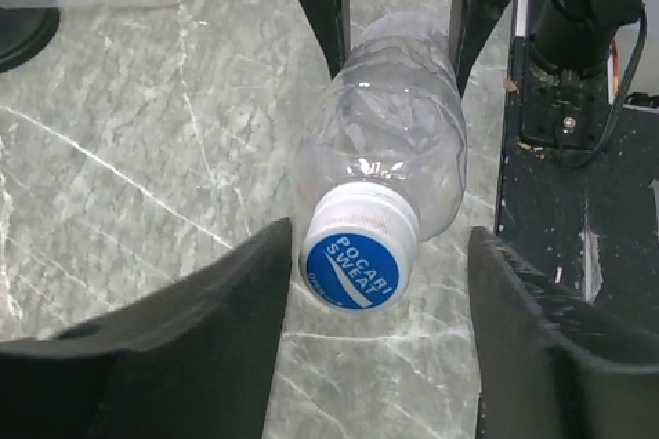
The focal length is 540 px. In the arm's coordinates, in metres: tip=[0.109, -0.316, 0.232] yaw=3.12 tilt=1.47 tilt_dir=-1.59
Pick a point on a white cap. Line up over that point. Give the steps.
White cap: at (362, 239)
Where the gripper would land: (380, 237)
Gap right in the image ≈ -0.004 m
Gap up in the image ≈ -0.008 m
Image right, in the arm's axes = (cos(yaw), sin(yaw)) = (cos(3.12), sin(3.12)) = (-1.000, 0.022)
Image up, in the arm's axes = (-sin(yaw), cos(yaw)) = (-0.022, -1.000)
Move = gap right × image right + gap up × image up = -0.004 × (-1.000, 0.022) + (-0.008) × (-0.022, -1.000) = (0.004, 0.008) m
Goal = tip + move = (0.109, -0.316) + (0.004, 0.008) = (0.113, -0.308) m
Length of the move = √(0.004² + 0.008²) = 0.009 m
Lined up to begin with (within 0.02 m)? 0.009 < 0.02, so yes
